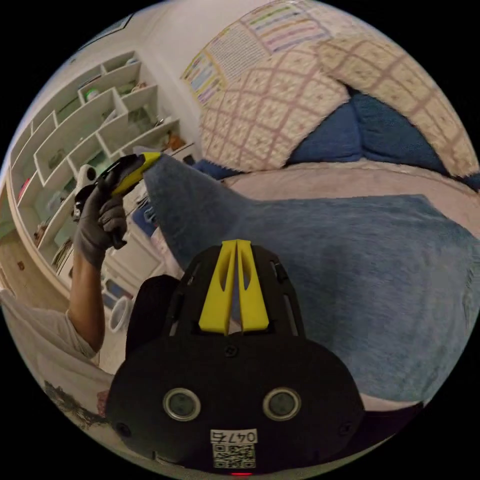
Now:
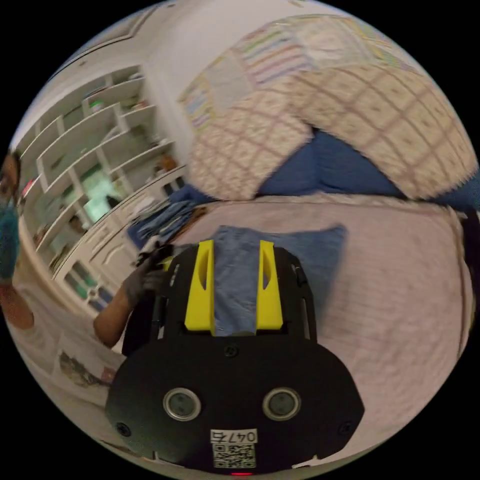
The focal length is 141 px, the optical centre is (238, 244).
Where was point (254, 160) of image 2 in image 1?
[285, 120]
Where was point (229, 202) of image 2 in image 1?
[252, 174]
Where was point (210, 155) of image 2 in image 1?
[226, 123]
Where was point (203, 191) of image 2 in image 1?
[220, 163]
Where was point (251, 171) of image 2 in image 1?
[282, 133]
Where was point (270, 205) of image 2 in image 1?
[310, 171]
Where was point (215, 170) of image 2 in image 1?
[234, 137]
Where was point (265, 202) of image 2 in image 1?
[302, 168]
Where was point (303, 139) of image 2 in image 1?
[341, 99]
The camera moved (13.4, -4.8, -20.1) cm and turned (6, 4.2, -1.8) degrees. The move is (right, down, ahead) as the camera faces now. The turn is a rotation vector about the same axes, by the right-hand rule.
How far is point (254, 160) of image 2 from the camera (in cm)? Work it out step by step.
Match in image 1: (285, 120)
Lens distortion: too large to triangulate
Estimated depth ≈ 89.9 cm
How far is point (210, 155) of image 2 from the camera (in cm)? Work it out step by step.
Match in image 1: (226, 123)
Lens distortion: too large to triangulate
Estimated depth ≈ 119.8 cm
